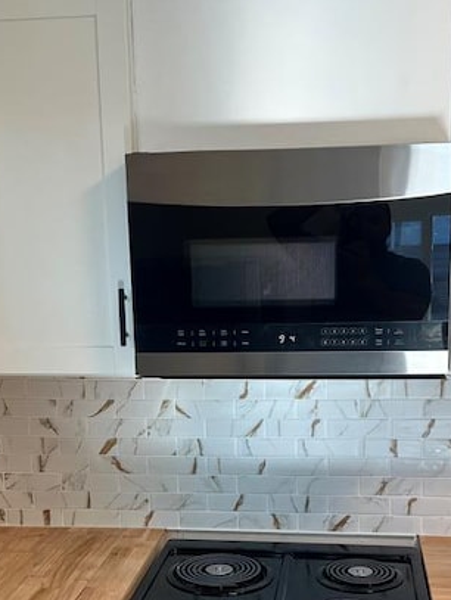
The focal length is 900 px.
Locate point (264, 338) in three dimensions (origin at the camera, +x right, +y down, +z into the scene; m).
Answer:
(0.08, 0.08, 1.81)

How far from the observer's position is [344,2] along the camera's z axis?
6.04 ft

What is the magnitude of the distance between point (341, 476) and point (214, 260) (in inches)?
28.0

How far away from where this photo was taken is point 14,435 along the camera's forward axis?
230 cm

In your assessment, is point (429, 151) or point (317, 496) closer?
point (429, 151)

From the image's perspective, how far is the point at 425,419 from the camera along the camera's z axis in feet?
7.09

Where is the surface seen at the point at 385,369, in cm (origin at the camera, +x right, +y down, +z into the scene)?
(32, 14, 180)

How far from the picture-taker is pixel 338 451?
2.19 m

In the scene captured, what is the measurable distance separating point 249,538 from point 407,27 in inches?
48.7

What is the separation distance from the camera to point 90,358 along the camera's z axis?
1926 mm

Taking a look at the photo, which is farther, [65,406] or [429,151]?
[65,406]

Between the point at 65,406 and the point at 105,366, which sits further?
the point at 65,406

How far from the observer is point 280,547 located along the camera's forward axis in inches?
84.8

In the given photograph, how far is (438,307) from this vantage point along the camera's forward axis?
1.78 m

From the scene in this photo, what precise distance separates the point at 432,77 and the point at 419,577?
3.51ft

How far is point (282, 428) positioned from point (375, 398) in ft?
0.79

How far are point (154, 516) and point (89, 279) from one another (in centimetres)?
70

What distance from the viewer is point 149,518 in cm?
226

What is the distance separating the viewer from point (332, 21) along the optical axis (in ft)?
6.06

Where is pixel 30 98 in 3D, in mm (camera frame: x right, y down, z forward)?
(-398, -406, 1907)

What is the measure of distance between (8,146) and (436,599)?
4.23ft
